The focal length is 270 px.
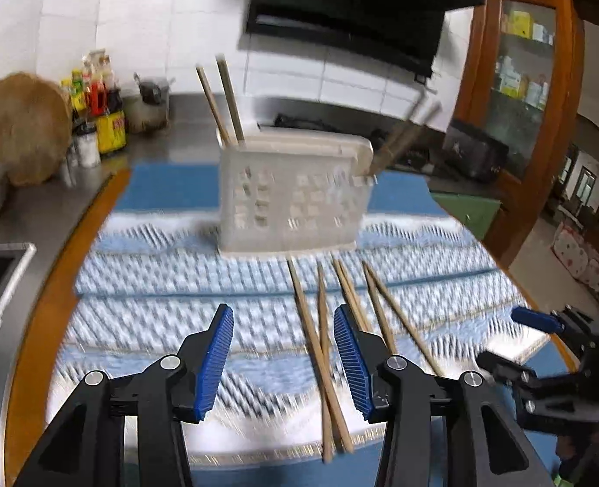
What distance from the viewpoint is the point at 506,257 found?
112.9 cm

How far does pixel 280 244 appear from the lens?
1.083ft

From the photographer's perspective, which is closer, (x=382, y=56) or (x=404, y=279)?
(x=404, y=279)

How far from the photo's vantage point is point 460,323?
29.6cm

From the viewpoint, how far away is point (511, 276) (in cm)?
40.5

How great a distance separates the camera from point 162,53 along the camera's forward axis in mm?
742

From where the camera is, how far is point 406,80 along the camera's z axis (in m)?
1.082

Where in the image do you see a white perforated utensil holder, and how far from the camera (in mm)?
(293,192), 287 mm

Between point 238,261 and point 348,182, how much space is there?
16.1 centimetres

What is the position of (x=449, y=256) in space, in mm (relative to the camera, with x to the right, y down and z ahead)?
(255, 22, 405)

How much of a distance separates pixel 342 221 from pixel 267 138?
0.140 meters

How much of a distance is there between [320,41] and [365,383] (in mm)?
1150

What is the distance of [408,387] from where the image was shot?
0.064 m

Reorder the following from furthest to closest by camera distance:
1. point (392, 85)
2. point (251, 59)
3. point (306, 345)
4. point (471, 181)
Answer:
1. point (392, 85)
2. point (471, 181)
3. point (251, 59)
4. point (306, 345)

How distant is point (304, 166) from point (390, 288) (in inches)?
7.38

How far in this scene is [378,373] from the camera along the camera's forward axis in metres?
0.074

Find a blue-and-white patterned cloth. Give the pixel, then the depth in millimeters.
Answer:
[177, 284], 270 millimeters

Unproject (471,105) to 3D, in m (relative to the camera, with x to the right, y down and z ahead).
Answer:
(0.989, -0.770, 1.137)

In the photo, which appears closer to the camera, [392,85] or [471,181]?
[471,181]

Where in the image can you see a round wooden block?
(20, 127)
